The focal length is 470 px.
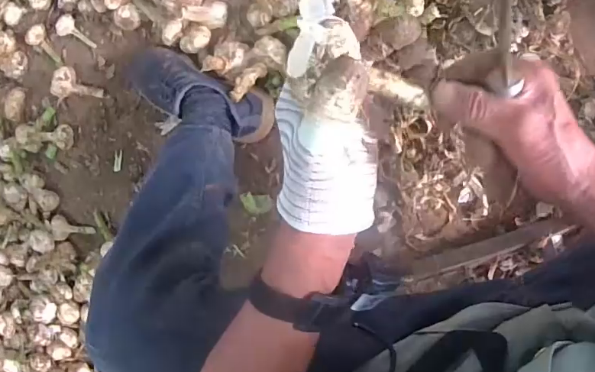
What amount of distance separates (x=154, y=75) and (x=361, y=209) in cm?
53.3

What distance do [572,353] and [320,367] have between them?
236 mm

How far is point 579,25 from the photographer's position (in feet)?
1.979

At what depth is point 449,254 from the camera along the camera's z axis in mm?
716

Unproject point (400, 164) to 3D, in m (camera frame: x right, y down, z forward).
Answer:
(0.155, -0.031, 0.700)

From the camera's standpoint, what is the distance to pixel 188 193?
0.516 meters

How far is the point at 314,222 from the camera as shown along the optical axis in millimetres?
287

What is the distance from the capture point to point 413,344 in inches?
16.53

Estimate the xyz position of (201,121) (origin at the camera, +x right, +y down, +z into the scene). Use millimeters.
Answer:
(-132, -85, 629)

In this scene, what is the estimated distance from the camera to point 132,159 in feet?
2.770

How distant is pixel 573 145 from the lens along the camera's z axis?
0.261m

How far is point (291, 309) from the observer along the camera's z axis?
0.321m

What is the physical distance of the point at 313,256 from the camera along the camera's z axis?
1.003 ft

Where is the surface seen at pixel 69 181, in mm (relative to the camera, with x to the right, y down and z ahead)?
(-477, 8, 899)
